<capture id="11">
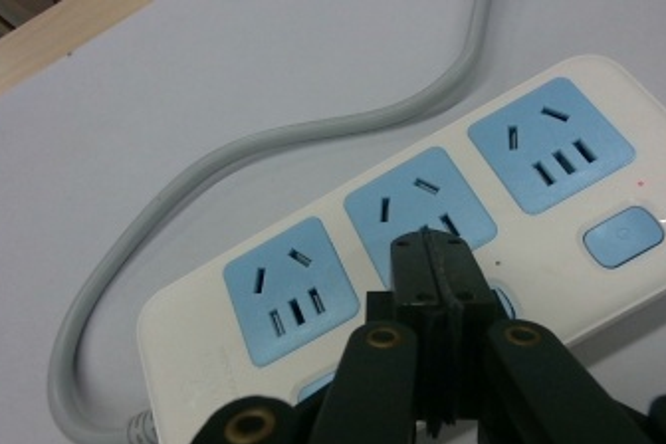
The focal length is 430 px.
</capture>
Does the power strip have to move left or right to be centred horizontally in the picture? left
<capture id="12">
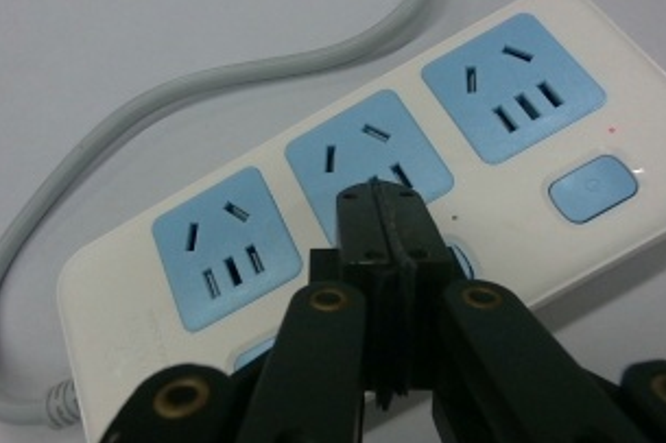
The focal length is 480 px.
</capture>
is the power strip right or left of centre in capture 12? right
